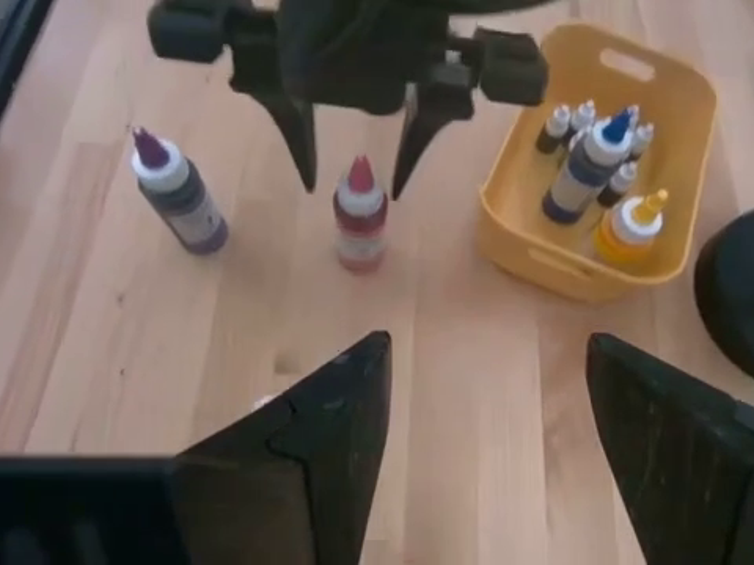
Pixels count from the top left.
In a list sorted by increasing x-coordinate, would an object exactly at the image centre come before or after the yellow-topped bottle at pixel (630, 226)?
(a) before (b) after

a

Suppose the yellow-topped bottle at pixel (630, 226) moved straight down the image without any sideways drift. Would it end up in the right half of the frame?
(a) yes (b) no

a

